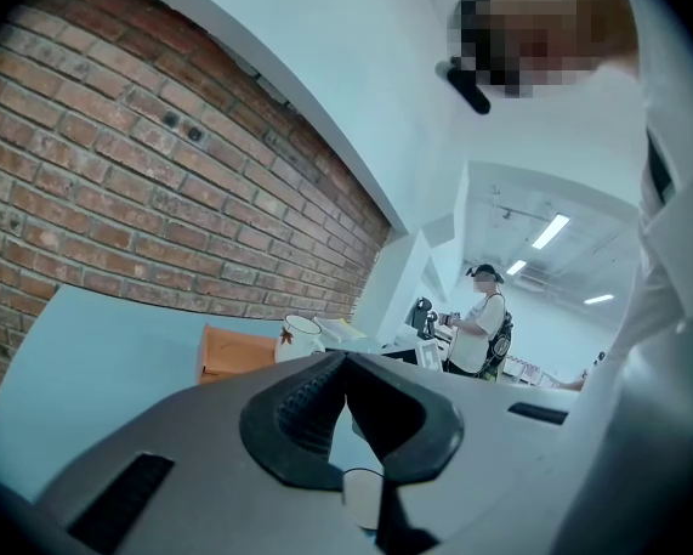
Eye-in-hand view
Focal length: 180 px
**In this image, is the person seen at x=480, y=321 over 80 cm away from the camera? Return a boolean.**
True

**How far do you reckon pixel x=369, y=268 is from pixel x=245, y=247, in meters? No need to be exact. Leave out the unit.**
0.74

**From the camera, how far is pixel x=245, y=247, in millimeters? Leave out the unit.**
493

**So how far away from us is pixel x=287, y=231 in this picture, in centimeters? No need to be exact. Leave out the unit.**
58

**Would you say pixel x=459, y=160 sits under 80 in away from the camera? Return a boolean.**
True

